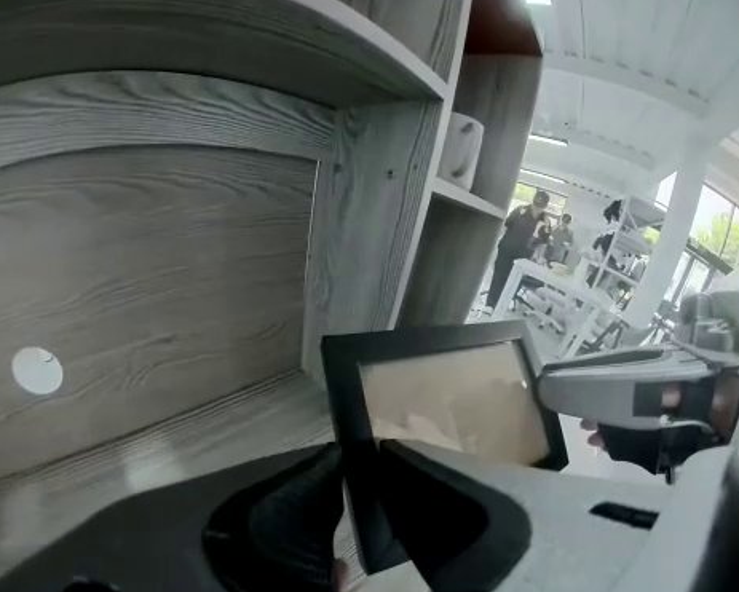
[request] Tell me if the spot at pixel (426, 123) is beyond 30cm from the camera. (yes/no)
[reply] no
[request] Tell me if the spot at pixel (449, 375) is beyond 5cm from the camera. (yes/no)
[reply] yes
[request] Tell me if the spot at pixel (230, 173) is beyond 40cm from the camera. (yes/no)
[reply] no
[request] Tell me if the spot at pixel (513, 126) is beyond 20cm from the camera. (yes/no)
[reply] yes
